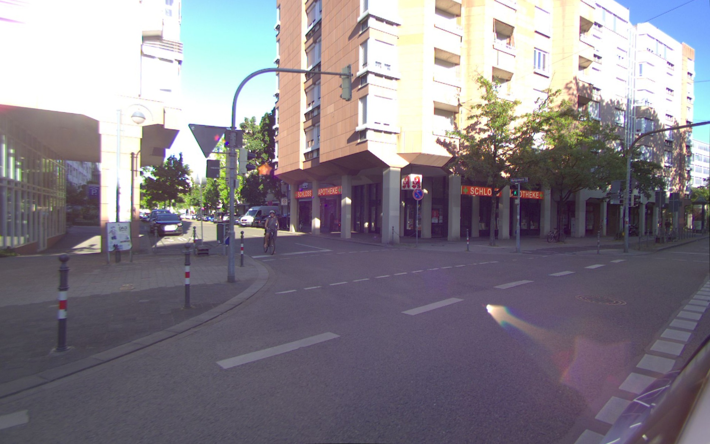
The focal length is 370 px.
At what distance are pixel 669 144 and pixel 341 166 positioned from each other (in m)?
37.9

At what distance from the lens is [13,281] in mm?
8375

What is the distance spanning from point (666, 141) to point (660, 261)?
35.1m

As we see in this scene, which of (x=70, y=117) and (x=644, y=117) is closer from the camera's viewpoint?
(x=70, y=117)

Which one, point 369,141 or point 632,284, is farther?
point 369,141

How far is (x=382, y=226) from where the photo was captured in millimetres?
21178

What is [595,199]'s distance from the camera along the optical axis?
3655cm

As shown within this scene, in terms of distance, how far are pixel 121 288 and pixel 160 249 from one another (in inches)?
404

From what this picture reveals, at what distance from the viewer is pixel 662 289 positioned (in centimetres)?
756

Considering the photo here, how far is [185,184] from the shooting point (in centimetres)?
5321

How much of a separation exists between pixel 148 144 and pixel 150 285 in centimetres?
1443

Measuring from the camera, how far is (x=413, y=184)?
22861mm

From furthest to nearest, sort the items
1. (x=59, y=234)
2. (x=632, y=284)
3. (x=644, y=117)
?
(x=644, y=117) > (x=59, y=234) > (x=632, y=284)

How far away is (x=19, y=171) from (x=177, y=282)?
15837 mm

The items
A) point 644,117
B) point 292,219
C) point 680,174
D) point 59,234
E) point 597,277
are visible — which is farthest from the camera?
point 680,174

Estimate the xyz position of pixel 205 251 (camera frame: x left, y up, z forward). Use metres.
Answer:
(6.23, -1.38, 15.84)

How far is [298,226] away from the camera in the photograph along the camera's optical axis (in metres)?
39.2

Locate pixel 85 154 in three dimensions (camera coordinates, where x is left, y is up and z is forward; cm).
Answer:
(1692, 388, 2346)

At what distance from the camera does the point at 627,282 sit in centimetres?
834

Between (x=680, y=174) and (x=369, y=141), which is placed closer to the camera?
(x=369, y=141)

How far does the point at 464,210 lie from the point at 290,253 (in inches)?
678

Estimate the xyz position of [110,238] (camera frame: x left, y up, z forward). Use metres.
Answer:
(7.56, -0.64, 11.56)

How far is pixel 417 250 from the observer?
16329 mm
